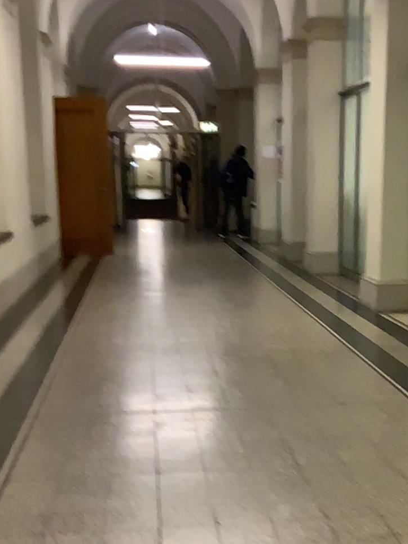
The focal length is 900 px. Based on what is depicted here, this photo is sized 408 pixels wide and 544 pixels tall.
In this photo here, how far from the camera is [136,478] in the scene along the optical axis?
365 centimetres

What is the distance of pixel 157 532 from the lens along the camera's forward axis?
10.1ft

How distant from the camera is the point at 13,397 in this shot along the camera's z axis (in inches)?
195

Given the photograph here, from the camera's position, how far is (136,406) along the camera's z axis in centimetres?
472

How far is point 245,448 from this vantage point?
4.01 meters

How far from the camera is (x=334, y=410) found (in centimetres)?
459

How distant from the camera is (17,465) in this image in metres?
3.85

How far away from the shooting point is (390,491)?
135 inches
